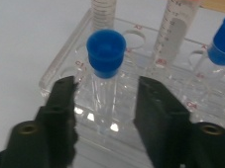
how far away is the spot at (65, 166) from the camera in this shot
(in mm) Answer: Depth: 79 millimeters.
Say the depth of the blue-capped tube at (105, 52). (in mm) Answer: 92 millimeters from the camera.
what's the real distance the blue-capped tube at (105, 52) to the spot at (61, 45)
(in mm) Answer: Best guess: 161 millimeters.
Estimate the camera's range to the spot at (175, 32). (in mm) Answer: About 133 millimeters from the camera.
